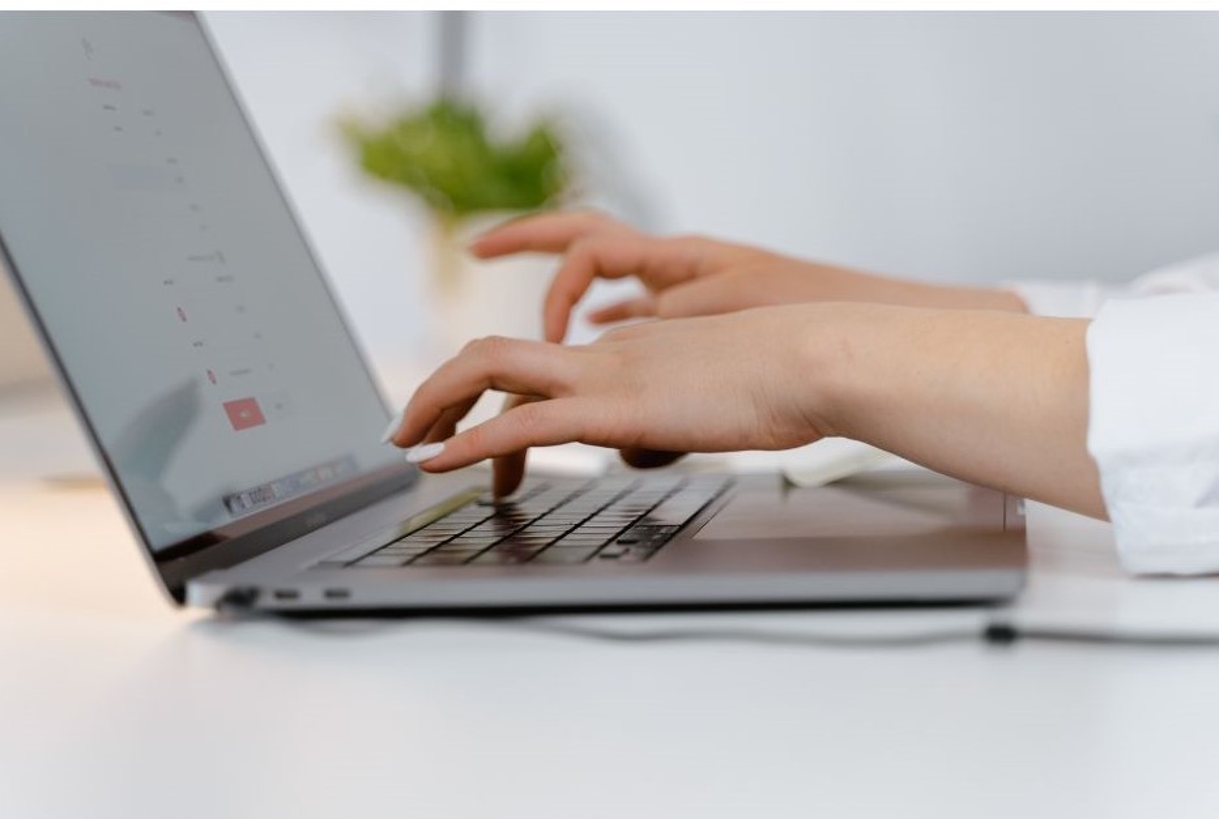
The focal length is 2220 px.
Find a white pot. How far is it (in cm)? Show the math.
Location: (484, 289)
Edge pixels: (430, 271), (541, 308)
Size in pixels = √((541 - 430)² + (308 - 271)²) = 117 px
True size ≈ 7.1 cm
Distance from the camera = focal length · true size / size in pixels = 2220 · 7.1 / 117 = 134.7 cm
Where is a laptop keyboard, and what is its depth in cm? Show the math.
Location: (553, 527)
Edge pixels: (325, 562), (725, 487)
Size in pixels = √((725 - 325)² + (562 - 487)²) = 407 px
True size ≈ 12.4 cm
Distance from the camera = focal length · true size / size in pixels = 2220 · 12.4 / 407 = 67.6 cm
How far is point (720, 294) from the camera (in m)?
0.903
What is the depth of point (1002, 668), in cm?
55.1
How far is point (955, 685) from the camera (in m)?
0.542
